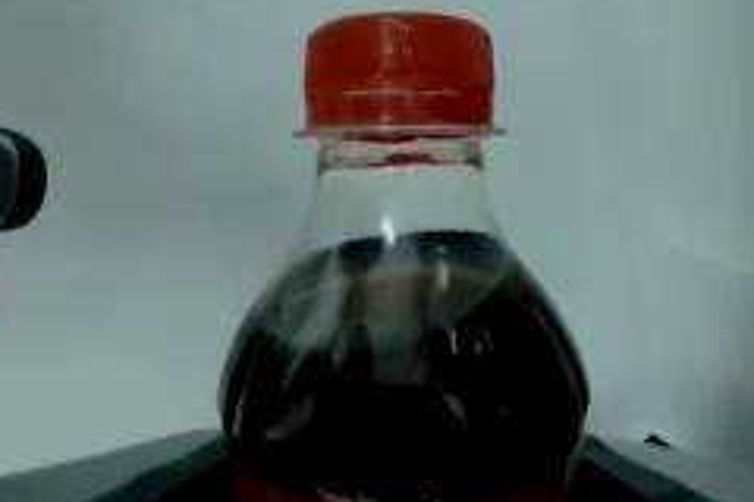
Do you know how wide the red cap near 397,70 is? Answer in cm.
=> Best guess: 1.7 centimeters.
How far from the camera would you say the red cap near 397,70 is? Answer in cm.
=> Roughly 6.2 centimeters.
